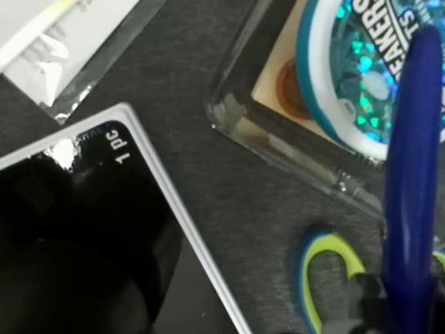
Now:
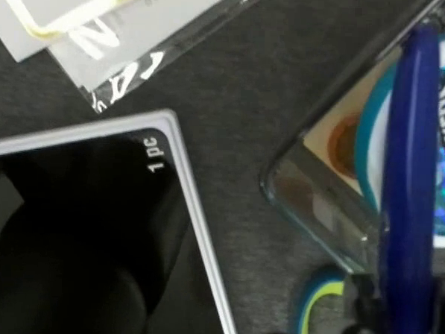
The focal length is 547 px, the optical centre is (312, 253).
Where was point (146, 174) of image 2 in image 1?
[118, 170]
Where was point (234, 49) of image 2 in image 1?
[172, 34]
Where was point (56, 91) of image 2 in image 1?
[19, 113]
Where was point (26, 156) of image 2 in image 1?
[3, 177]
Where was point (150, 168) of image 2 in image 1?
[118, 160]
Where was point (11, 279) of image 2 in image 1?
[0, 273]
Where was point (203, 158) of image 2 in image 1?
[169, 145]
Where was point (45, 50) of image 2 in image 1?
[1, 76]
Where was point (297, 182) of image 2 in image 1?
[263, 147]
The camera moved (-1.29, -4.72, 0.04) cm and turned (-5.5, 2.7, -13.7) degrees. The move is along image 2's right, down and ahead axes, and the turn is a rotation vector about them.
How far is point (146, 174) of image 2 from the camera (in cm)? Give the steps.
Match in image 1: (118, 170)
Lens distortion: small
With the camera's turn undone = (118, 170) rotated by (5.5, -2.7, 13.7) degrees = (117, 65)
Shift in y = 65 - 174 = -109 px
Pixels from centre = 65 - 253 = -188 px
Depth = (focal length · move down - pixels from centre · move ahead) / shift = (547 · (-4.72) - (-188) · 0.04) / (-109) = (-2581.84 - (-7.52)) / (-109) = -2574.32 / (-109) = 23.6 cm
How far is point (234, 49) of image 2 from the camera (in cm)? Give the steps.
Match in image 1: (172, 34)
Lens distortion: small
With the camera's turn undone = (172, 34) rotated by (5.5, -2.7, 13.7) degrees = (203, -64)
Shift in y = -64 - 49 = -113 px
Pixels from centre = -64 - 253 = -317 px
Depth = (focal length · move down - pixels from centre · move ahead) / shift = (547 · (-4.72) - (-317) · 0.04) / (-113) = (-2581.84 - (-12.68)) / (-113) = -2569.16 / (-113) = 22.7 cm
